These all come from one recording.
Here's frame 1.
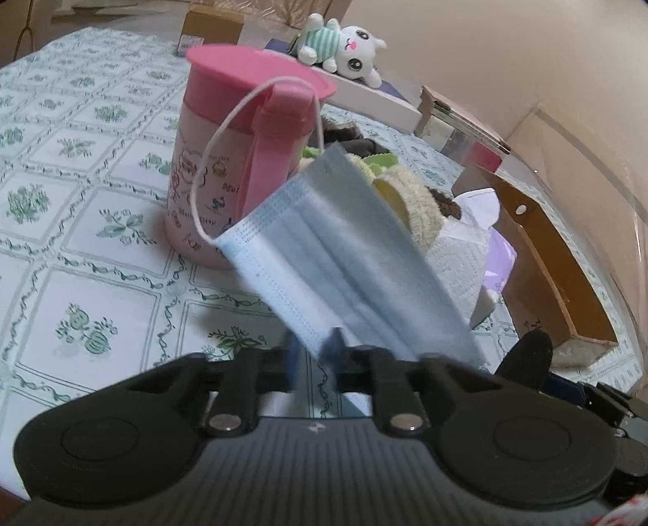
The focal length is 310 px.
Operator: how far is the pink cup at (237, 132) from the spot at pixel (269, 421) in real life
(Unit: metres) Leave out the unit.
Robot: 0.130
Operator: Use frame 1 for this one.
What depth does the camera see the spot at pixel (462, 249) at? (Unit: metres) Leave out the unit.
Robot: 0.193
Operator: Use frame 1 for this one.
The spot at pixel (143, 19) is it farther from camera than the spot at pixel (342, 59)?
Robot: yes
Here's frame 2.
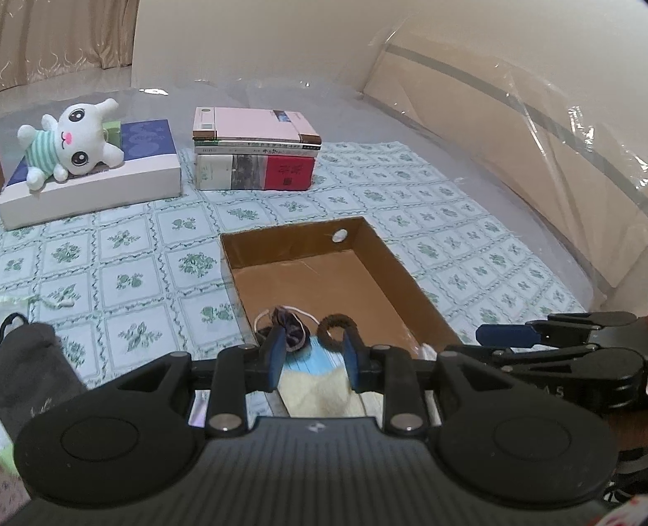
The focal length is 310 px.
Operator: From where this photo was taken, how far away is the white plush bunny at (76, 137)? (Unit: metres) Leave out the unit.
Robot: 0.332
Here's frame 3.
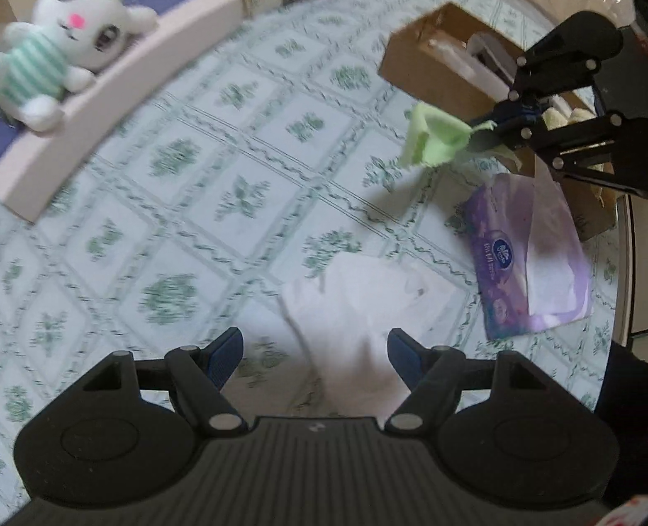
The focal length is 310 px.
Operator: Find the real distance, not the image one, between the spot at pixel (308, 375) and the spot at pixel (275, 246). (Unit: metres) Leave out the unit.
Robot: 0.102
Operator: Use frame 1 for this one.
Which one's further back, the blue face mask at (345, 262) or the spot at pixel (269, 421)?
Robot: blue face mask at (345, 262)
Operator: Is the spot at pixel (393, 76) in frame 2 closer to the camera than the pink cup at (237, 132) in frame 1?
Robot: no
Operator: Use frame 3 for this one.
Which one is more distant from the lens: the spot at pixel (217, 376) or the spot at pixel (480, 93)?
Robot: spot at pixel (480, 93)
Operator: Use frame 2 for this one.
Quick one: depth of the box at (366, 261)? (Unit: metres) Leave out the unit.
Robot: 0.463
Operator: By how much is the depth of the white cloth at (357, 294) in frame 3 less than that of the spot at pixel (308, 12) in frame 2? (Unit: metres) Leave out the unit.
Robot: 0.834
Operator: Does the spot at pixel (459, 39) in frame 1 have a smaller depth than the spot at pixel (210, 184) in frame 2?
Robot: no
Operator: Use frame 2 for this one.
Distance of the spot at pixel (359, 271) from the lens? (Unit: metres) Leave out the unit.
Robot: 0.460
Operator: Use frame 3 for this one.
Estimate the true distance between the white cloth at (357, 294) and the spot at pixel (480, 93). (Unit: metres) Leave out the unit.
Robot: 0.235
